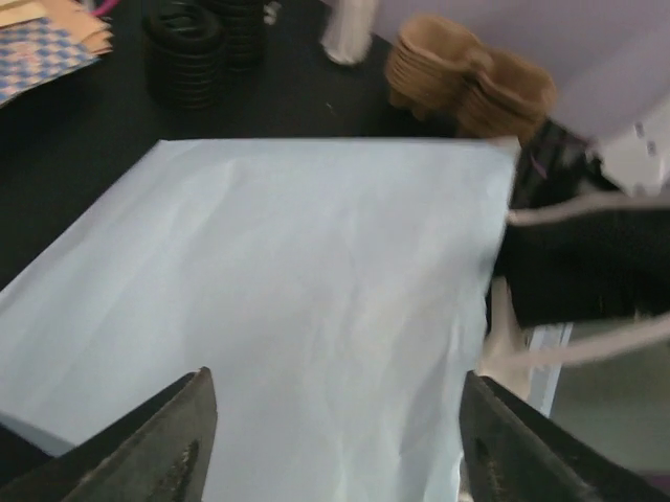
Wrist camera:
Where along the depth axis is pixel (160,35), counting from the camera? In inches, please. A rough figure will do.
Answer: 16 in from the camera.
What depth does the camera see pixel (67,169) at? In inches, please. A rough figure will do.
Answer: 16 in from the camera.
How far is pixel (530,44) from me, looking through this camera? In inches, please. A rough figure will do.
Answer: Approximately 25 in.
Depth-wise, pixel (42,15) or pixel (573,223): which comes first?
Answer: Pixel (573,223) is in front.
What's the camera's distance to pixel (67,142)? In inches, please. A rough figure will do.
Answer: It's 16 in away.
So how far away from us is pixel (553,271) in this picture? In inches, please. A rough figure will do.
Answer: I'd say 7 in.
Straight-line distance, pixel (160,35) to pixel (42,15)? In inches, please. A rough figure will do.
Answer: Straight line: 5 in.
